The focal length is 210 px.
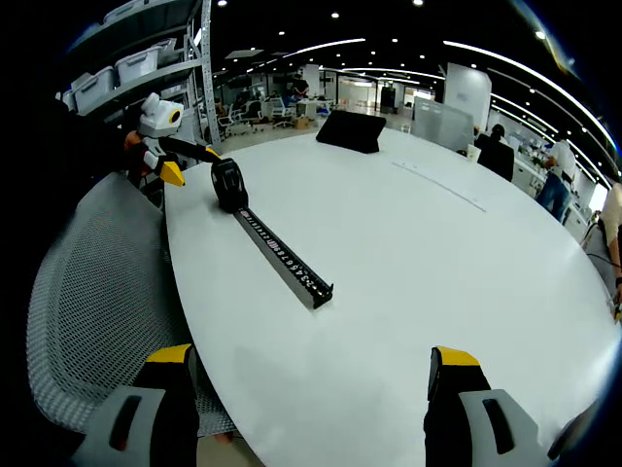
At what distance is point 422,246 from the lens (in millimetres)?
270

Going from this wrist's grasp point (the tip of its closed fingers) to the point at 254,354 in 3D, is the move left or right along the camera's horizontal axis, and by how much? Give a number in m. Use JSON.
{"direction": "left", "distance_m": 0.059}

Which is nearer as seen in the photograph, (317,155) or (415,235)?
(415,235)

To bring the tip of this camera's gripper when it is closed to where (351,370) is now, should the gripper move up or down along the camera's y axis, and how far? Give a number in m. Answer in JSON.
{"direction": "down", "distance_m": 0.048}

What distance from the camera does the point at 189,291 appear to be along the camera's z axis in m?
0.21

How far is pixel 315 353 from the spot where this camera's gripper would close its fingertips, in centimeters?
5.7

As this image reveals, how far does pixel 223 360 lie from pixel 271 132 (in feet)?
14.17

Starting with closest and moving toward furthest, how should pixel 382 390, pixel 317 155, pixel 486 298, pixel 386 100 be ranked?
1. pixel 382 390
2. pixel 486 298
3. pixel 317 155
4. pixel 386 100

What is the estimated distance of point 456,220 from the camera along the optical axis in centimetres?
32.0

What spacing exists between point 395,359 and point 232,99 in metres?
5.82

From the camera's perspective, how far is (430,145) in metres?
0.74

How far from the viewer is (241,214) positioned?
0.32m

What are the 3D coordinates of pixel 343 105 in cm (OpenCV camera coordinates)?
(82.4, -383.7, 460.2)

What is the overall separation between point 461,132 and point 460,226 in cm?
111.1

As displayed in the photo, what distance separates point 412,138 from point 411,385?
1.00m

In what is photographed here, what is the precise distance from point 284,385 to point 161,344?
13.5cm

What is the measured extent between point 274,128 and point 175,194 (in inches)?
168.96

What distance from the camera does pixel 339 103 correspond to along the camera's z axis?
4.58m

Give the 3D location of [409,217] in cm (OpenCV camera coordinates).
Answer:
(16.4, -5.0, 32.1)

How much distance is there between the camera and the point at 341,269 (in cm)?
24.2

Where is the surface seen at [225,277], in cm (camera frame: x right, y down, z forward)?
(-10.6, 3.8, 23.3)

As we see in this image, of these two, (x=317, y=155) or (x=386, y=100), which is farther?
(x=386, y=100)

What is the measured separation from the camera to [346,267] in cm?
24.5

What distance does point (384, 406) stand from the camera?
0.13 metres

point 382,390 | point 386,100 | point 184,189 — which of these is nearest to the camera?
point 382,390

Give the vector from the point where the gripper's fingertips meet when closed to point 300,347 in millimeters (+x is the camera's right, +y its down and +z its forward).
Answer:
(-16, 31, 49)

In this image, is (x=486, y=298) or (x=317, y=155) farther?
(x=317, y=155)
